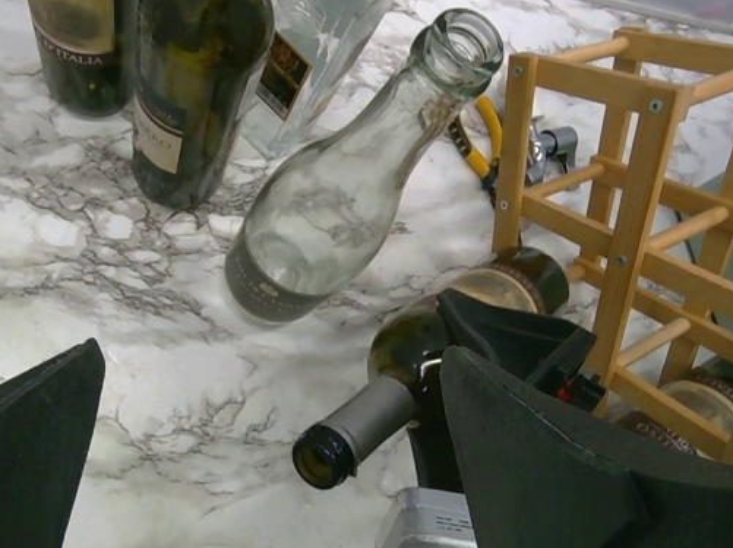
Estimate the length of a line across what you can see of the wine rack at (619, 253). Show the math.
Actual span ≈ 27.9 cm
Opposite edges: (626, 28), (626, 399)
Span in the image = 399 − 28 = 371 px
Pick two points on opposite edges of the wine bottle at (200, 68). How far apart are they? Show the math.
Actual span ≈ 6.7 cm
Opposite edges: (137, 66), (253, 70)
Span in the image = √((253 − 137)² + (70 − 66)²) = 116 px
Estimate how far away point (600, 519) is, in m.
0.073
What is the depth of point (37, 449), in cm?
11.2
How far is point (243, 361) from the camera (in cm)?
45.2
